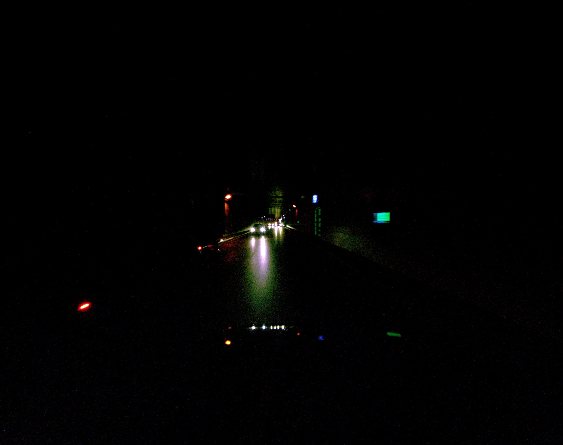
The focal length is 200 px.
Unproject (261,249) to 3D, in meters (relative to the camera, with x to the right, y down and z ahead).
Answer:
(-1.29, 1.53, 12.19)

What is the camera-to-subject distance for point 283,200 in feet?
87.4

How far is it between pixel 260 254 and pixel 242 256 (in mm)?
927

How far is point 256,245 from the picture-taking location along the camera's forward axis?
48.0ft

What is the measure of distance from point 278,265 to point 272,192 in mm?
13045

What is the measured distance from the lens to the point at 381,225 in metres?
5.59

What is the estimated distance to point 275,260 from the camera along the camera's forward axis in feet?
28.8

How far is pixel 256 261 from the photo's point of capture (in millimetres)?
8613

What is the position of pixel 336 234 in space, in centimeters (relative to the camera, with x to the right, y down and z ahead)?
(276, 50, 1004)

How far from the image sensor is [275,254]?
10.0m

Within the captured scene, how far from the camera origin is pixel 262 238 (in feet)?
69.1

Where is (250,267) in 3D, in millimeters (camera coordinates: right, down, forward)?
(-1233, 1617, 7500)

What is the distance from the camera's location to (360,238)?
7083 millimetres

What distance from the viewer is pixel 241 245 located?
14.5 m
